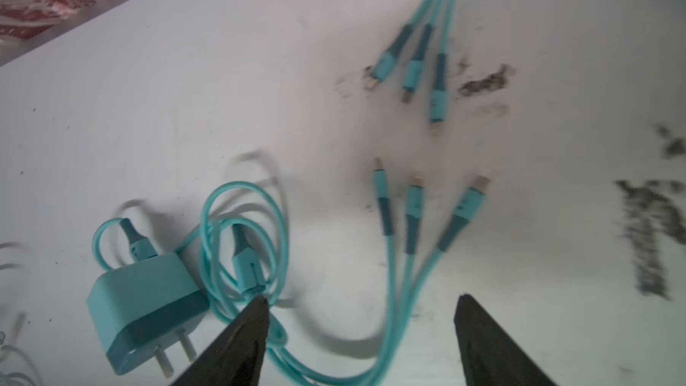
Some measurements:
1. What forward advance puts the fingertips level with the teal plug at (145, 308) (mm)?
32 millimeters
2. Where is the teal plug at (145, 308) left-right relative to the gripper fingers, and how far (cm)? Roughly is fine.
left: 12 centimeters
